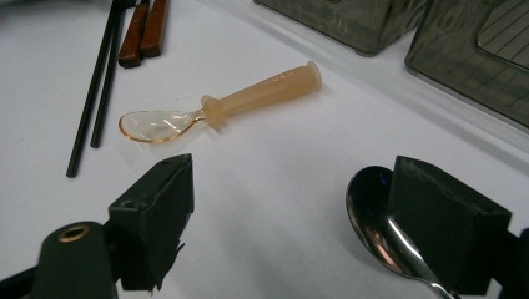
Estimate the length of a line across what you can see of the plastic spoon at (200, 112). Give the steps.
Physical span ≈ 13.0 cm
Opposite edges: (125, 134), (319, 79)
Span in pixels = √((319 − 125)² + (134 − 79)²) = 202 px
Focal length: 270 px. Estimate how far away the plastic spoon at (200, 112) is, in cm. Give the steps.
Distance from the camera = focal length × physical span / span in pixels = 270 × 13.0 / 202 = 17.4 cm
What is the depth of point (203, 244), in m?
0.129
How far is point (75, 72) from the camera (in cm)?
22.6
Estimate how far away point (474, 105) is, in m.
0.170
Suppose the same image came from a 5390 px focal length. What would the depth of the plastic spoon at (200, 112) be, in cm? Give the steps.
Distance from the camera = focal length × physical span / span in pixels = 5390 × 13.0 / 202 = 346.9 cm
